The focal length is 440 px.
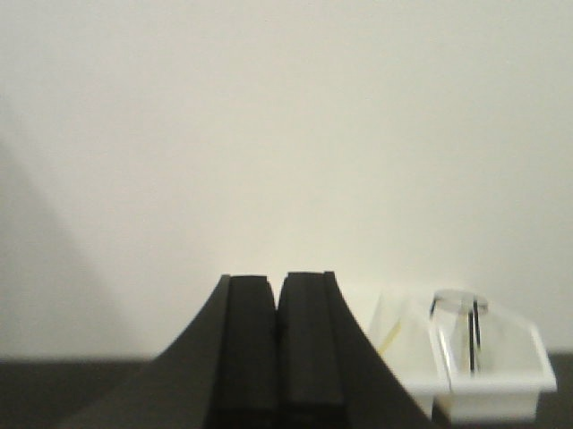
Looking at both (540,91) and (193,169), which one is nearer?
(193,169)

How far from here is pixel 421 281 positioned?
0.83 meters

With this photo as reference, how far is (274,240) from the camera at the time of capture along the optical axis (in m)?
0.79

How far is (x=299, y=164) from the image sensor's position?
0.78m

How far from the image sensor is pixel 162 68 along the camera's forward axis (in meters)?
0.74

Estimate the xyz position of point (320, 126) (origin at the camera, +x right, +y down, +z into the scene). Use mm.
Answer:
(83, -122, 782)

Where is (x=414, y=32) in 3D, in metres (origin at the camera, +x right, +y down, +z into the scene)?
(0.251, -0.290, 0.790)

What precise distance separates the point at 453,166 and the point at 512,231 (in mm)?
174

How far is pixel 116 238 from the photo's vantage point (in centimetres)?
75.1

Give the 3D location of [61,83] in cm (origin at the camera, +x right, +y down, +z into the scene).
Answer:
(-34.4, -18.1, 72.2)

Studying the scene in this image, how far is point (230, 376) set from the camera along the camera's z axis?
80 mm

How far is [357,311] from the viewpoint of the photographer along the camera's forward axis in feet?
2.60

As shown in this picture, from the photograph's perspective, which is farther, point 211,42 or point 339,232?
point 339,232

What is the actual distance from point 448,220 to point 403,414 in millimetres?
817

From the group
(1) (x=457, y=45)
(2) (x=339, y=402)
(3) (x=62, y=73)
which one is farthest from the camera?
(1) (x=457, y=45)

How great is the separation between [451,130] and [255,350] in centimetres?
81.4

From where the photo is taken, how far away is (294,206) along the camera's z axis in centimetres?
78.7

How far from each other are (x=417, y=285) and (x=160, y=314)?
469 millimetres

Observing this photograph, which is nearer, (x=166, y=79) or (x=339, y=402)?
(x=339, y=402)

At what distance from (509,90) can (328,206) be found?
40.2cm

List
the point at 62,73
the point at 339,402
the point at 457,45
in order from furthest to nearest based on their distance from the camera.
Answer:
1. the point at 457,45
2. the point at 62,73
3. the point at 339,402

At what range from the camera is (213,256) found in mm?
774

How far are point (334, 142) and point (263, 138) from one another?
127 mm
